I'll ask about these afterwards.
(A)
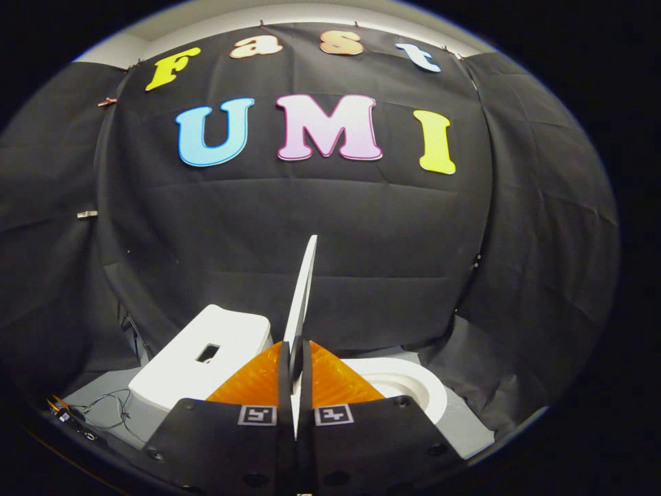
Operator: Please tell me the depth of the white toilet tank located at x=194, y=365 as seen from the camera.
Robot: 11.8in.
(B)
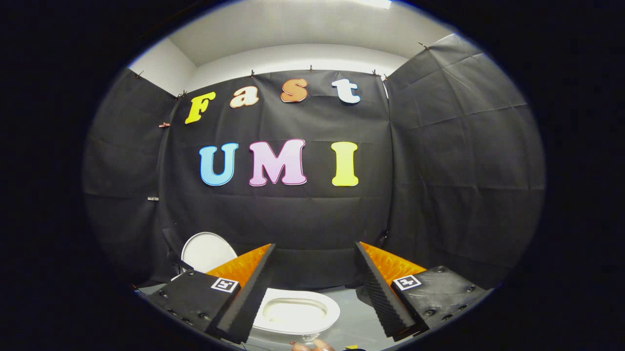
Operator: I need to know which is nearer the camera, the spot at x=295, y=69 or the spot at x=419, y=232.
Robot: The spot at x=419, y=232 is nearer.
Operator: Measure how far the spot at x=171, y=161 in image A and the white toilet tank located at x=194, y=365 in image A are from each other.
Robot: Best guess: 33.3in.
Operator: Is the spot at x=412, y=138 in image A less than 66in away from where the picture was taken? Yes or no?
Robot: Yes
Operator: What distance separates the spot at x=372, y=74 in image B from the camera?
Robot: Maybe 41.2in.
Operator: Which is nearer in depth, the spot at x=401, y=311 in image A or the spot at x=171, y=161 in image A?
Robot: The spot at x=171, y=161 in image A sits closer.
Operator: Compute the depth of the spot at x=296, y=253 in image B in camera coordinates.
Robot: The depth is 35.8in.
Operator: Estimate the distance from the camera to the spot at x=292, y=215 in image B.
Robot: Around 36.3in.
